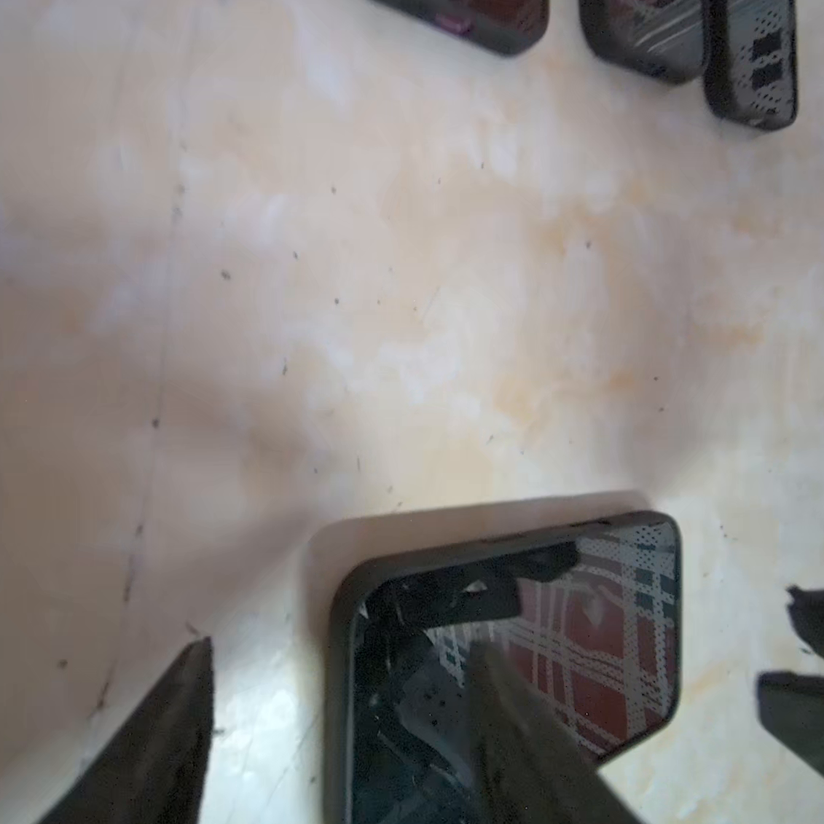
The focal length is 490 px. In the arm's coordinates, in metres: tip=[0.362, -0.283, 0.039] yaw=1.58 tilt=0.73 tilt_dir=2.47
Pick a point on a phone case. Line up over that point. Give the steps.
Phone case: at (338, 687)
Where the gripper would land: (280, 630)
Offset right in the image ≈ 0.013 m
Offset up in the image ≈ -0.014 m
Image right, in the arm's axes = (cos(yaw), sin(yaw)) = (cos(1.58), sin(1.58)) = (-0.009, 1.000)
Image up, in the arm's axes = (-sin(yaw), cos(yaw)) = (-1.000, -0.009)
Move = offset right * image right + offset up * image up = 0.013 * (-0.009, 1.000) + (-0.014) * (-1.000, -0.009) = (0.014, 0.013) m
Target = tip + move = (0.362, -0.283) + (0.014, 0.013) = (0.376, -0.270) m
Length of the move = sqrt(0.014^2 + 0.013^2) = 0.019 m
Lined up already (within 0.02 m)? 0.019 < 0.02, so yes
